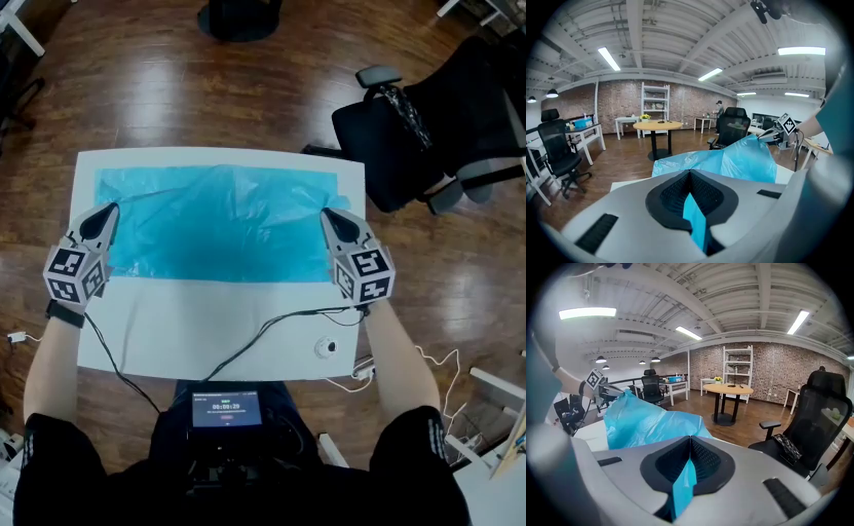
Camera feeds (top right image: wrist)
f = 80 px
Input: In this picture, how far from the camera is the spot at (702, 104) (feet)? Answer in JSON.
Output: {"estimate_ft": 14.3}
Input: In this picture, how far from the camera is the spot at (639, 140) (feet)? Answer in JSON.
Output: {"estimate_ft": 7.9}
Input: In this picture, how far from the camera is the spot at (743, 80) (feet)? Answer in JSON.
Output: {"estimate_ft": 10.6}
